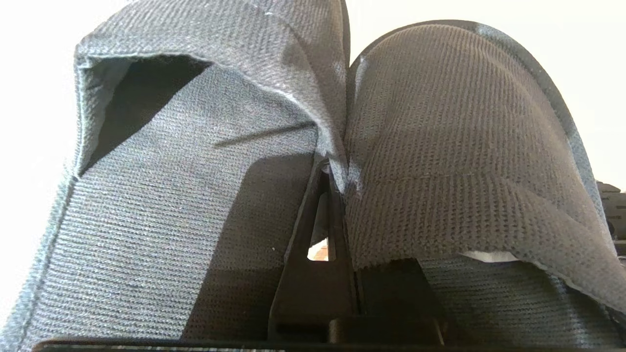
> what is distance of the spot at x=549, y=20 to the camera
[m] No need to be exact.
0.38
> What's the camera's distance to the spot at x=597, y=60? [m] No need to be exact.
0.39
> What is the depth value of the spot at x=599, y=89? [m] No need to be exact.
0.40
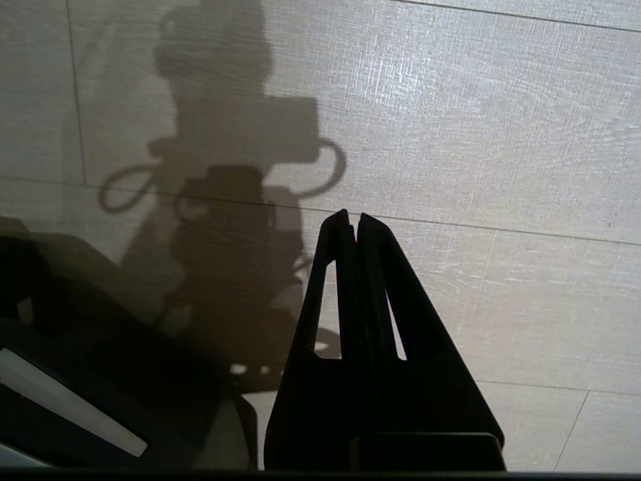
> what is distance of the spot at x=170, y=262 to the camera
[m] No need to be exact.
0.47
> What's the camera's distance to the spot at x=614, y=142? [m] No need to be exact.
0.42
> What is the depth value of the spot at x=21, y=46? [m] No need to be exact.
0.39
